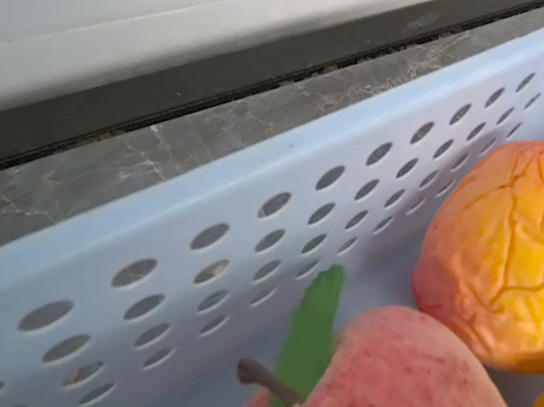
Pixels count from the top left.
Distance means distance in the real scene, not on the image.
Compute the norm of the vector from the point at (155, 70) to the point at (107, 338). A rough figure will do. 150 millimetres
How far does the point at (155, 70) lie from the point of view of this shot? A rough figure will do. 252 millimetres
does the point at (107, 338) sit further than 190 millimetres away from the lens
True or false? false
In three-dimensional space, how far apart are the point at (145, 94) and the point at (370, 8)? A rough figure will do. 124 millimetres
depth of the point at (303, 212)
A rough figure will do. 132 millimetres
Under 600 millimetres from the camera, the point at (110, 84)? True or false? true
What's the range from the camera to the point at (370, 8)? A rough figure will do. 279 millimetres
